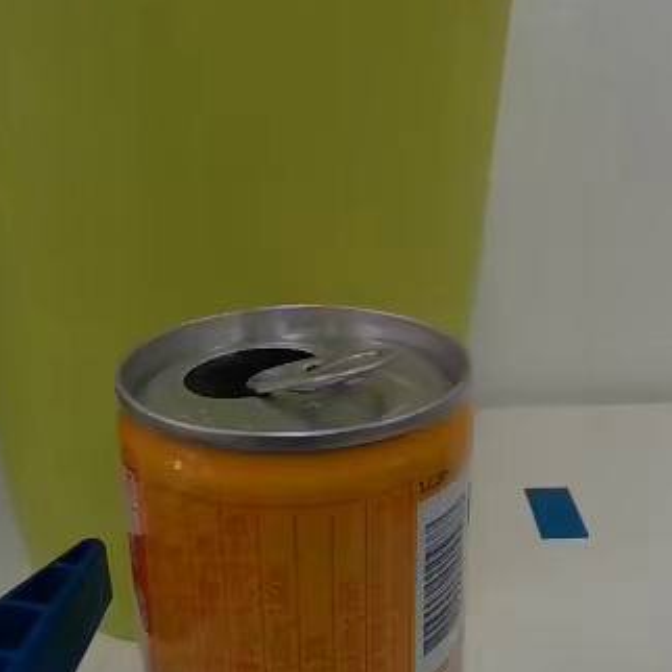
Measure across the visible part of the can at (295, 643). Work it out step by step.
True size: about 4.6 cm
Opposite edges: (145, 643), (458, 643)
Size in the image = 458 - 145 = 313 px
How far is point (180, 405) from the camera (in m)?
0.108
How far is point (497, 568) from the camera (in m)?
0.293
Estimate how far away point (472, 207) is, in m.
0.245
